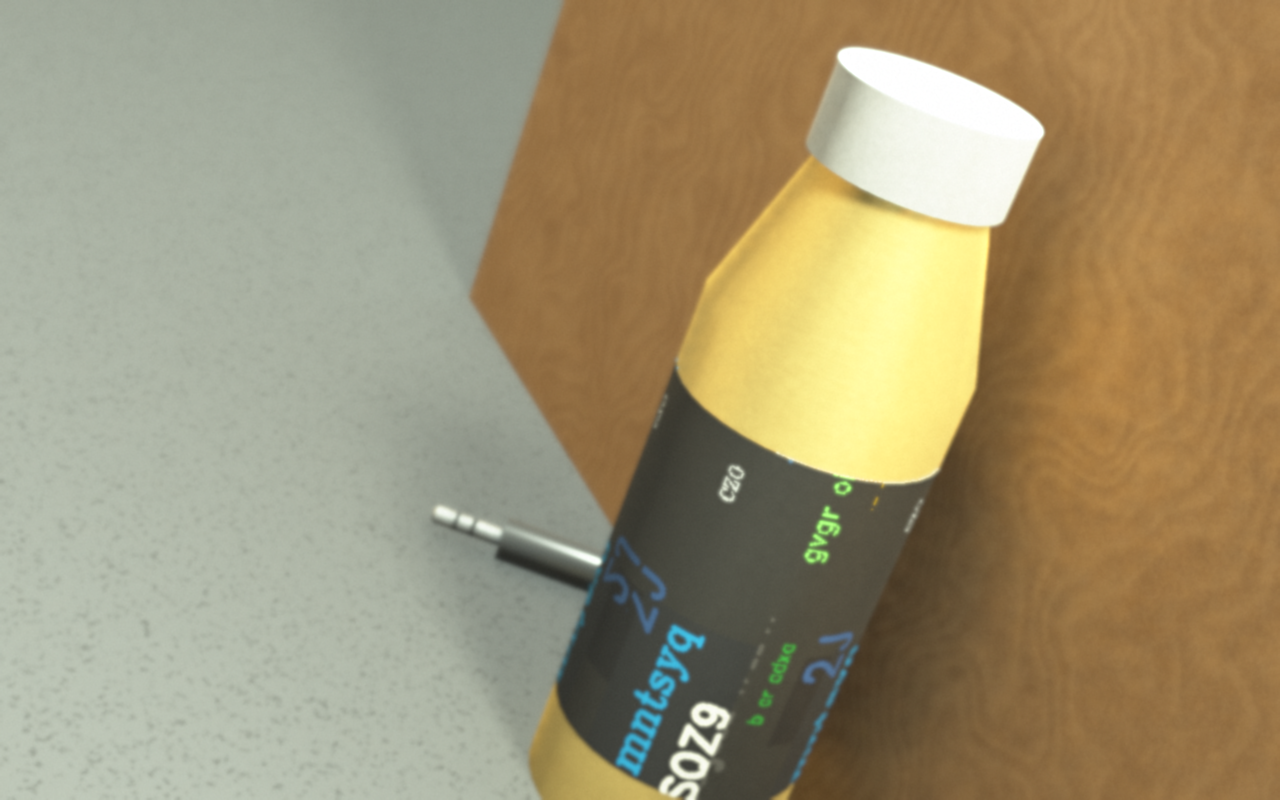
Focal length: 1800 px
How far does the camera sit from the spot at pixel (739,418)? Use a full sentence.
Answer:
Judging by eye, the spot at pixel (739,418) is 25.2 cm from the camera.
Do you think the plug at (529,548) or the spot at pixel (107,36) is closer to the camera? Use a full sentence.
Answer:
Of the spot at pixel (107,36) and the plug at (529,548), the one nearer the lens is the plug at (529,548).
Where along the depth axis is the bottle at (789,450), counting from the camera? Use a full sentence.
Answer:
Along the camera's viewing axis, the bottle at (789,450) is 24.9 cm out.
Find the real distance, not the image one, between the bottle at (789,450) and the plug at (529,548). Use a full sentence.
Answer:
The distance from the bottle at (789,450) to the plug at (529,548) is 10.5 cm.
